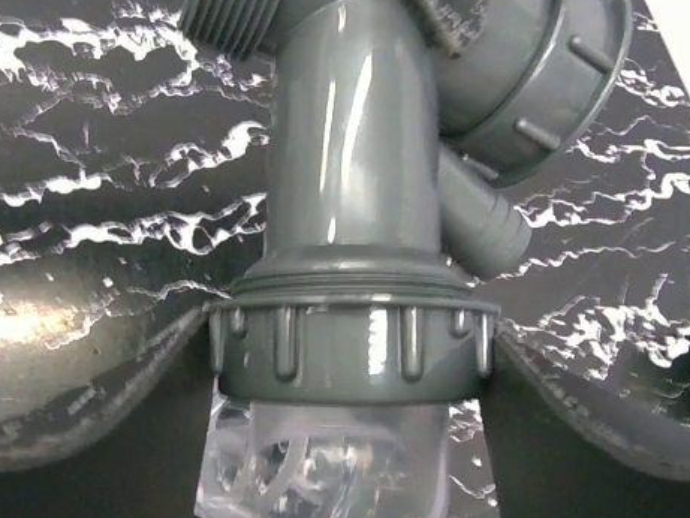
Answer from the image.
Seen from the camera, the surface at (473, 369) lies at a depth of 4.8 inches.
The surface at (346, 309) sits 4.4 inches from the camera.
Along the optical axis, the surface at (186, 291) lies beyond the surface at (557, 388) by 10.1 inches.
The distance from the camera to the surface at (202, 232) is 14.5 inches.
